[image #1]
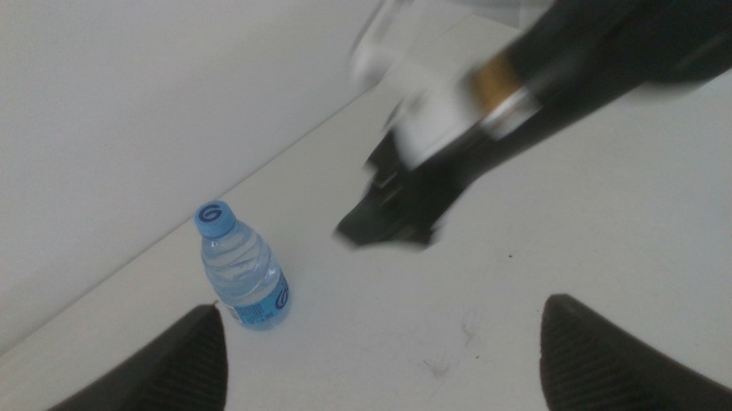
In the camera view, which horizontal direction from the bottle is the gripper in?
right
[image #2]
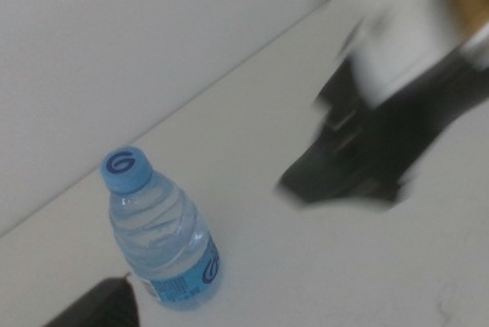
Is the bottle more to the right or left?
left
